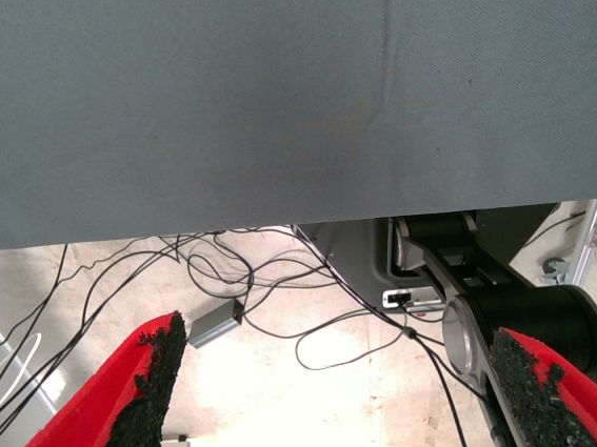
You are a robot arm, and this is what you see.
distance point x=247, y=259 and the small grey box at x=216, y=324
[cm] It's about 27 centimetres.
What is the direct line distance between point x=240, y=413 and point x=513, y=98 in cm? Just about 184 centimetres.
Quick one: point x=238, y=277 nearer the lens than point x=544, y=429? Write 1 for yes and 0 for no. 0
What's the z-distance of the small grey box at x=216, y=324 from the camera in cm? I'd say 140 centimetres.
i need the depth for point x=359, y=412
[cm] Its depth is about 177 centimetres.
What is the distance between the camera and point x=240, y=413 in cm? The depth is 177 centimetres.
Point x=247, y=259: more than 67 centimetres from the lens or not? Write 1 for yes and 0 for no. 1
